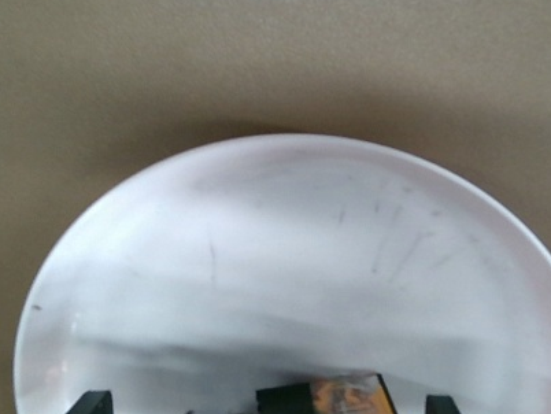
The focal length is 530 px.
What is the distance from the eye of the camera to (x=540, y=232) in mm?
160

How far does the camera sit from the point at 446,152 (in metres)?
0.157

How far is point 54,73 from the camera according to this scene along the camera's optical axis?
0.166m

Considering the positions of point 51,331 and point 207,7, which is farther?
point 51,331

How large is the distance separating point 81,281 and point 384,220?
0.097 meters

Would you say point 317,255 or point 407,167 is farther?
point 317,255

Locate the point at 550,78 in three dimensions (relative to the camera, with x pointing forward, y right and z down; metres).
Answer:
(0.148, 0.079, -0.037)

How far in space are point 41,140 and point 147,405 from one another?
0.097 meters

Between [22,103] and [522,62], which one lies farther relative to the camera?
[22,103]

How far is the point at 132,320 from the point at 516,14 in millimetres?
151

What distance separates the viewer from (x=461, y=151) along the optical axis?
15.6 centimetres

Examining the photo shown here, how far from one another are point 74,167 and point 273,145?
6.9cm

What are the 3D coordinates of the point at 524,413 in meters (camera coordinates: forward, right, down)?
(0.168, 0.082, 0.068)

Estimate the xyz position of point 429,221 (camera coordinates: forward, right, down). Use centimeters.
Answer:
(15.7, 4.6, 0.4)

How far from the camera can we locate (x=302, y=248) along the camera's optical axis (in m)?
0.167

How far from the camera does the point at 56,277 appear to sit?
0.166 meters

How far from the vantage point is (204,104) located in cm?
16.2

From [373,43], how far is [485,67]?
0.109ft

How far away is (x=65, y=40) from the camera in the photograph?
0.162m

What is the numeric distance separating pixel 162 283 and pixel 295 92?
7.5 cm

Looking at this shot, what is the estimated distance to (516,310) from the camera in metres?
0.159
